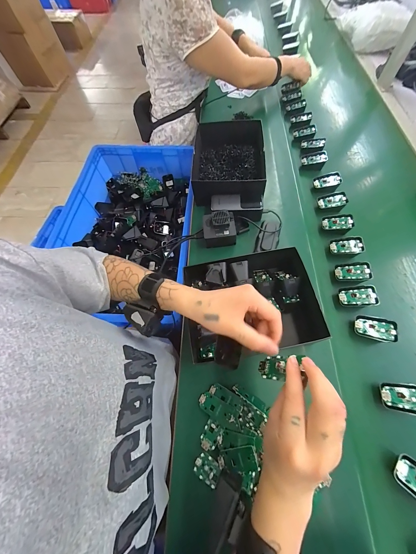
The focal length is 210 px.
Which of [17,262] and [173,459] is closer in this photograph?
[17,262]

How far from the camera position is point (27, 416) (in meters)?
0.154

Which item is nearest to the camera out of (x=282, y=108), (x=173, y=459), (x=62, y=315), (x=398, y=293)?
(x=62, y=315)

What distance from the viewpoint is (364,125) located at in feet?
3.018

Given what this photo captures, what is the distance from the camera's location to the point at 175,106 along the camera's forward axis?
766mm

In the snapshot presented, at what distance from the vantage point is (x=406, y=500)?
12.99 inches

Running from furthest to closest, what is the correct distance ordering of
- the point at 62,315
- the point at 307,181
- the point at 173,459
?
the point at 307,181
the point at 173,459
the point at 62,315

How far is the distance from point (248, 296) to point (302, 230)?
1.194 feet

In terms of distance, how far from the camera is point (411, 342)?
0.404 metres

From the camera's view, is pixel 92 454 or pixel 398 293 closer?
pixel 92 454

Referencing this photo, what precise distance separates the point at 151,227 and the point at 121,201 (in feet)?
0.596

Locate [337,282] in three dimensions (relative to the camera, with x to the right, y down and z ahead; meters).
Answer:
(0.294, 0.011, 0.456)

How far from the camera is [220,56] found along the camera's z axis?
0.624 meters

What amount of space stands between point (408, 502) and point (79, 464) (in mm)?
495

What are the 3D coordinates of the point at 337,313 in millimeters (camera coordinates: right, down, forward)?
(283, 77, 442)

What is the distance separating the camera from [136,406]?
9.40 inches

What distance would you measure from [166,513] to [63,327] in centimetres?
35.4

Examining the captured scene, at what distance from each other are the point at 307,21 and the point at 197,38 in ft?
6.709

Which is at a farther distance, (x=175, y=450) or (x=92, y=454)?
(x=175, y=450)

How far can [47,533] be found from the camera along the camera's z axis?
0.477ft

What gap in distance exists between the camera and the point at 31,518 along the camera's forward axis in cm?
13.6

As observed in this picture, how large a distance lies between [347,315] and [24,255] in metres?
0.540

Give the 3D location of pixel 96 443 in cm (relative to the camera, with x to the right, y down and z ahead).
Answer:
(-9.7, 14.6, 19.4)
